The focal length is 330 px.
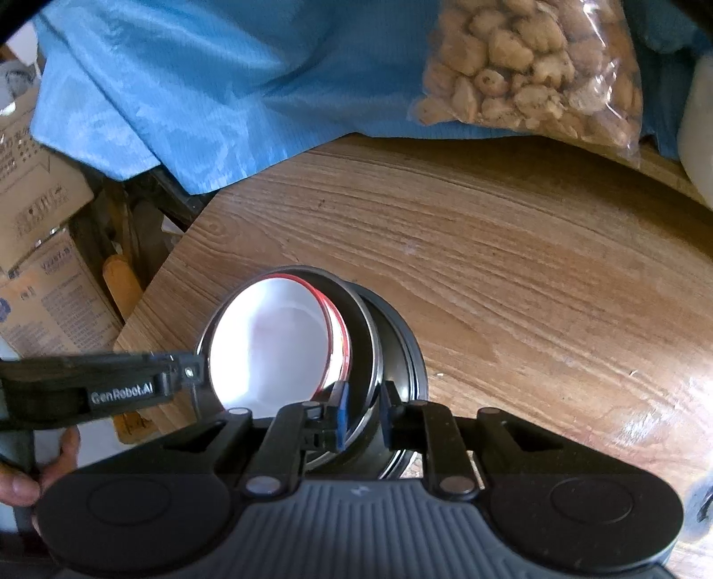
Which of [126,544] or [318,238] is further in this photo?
[318,238]

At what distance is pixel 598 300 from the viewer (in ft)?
0.624

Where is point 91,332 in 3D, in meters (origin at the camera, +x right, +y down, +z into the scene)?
(-0.436, 0.038, 0.399)

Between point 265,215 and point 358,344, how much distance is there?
237 mm

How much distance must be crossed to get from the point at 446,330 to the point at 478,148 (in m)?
0.191

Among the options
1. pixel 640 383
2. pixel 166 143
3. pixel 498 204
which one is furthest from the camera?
pixel 166 143

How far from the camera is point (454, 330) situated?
0.715 ft

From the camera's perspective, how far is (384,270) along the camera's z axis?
0.837ft

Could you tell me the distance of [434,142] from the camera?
0.302 m

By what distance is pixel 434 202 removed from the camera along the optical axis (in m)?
0.269

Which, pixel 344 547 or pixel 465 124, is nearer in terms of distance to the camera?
pixel 344 547

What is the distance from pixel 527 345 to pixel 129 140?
419 millimetres

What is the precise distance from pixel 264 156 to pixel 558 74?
33.5 cm

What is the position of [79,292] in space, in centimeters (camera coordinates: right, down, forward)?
(-41.5, -2.5, 35.3)

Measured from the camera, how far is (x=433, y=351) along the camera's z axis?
21.7cm

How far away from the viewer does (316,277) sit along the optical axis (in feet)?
0.543

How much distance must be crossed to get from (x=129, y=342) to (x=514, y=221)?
1.388 ft

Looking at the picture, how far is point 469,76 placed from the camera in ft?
0.538

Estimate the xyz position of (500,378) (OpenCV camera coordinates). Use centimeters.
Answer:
(8.9, 4.4, 19.5)

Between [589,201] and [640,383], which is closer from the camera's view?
[640,383]

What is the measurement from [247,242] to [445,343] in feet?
0.727

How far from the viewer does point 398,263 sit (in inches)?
9.99

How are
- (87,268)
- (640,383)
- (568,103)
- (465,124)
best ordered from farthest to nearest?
(87,268)
(465,124)
(640,383)
(568,103)
